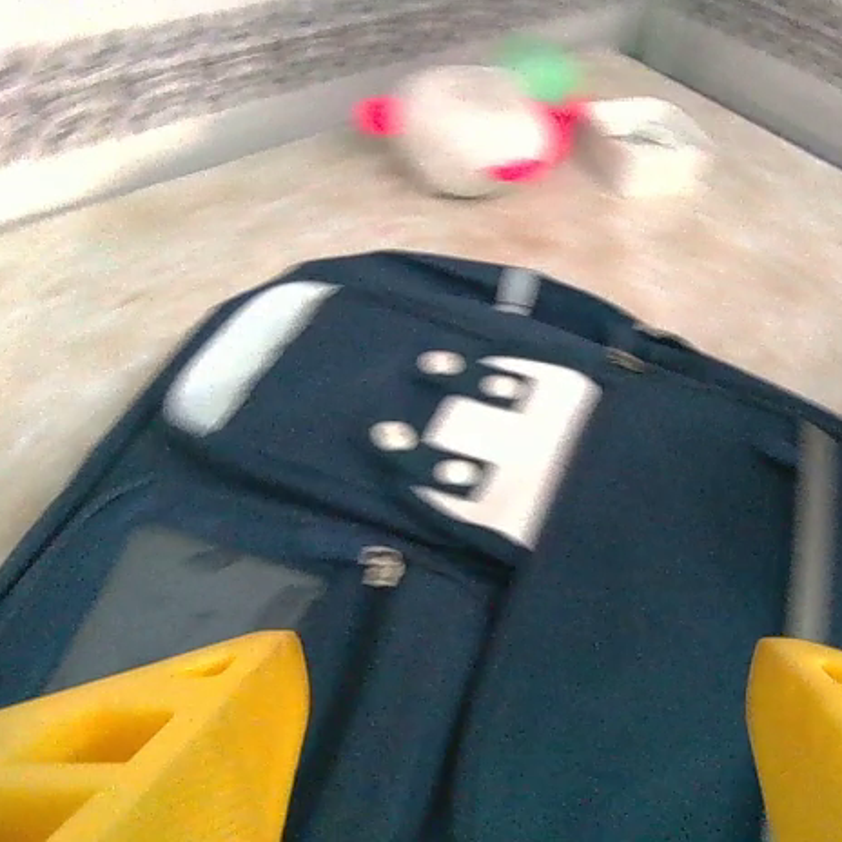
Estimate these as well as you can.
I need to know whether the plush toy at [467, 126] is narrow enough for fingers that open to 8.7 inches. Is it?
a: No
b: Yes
b
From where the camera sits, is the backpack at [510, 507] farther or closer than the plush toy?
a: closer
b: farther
a
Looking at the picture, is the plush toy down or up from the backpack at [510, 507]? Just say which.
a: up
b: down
a
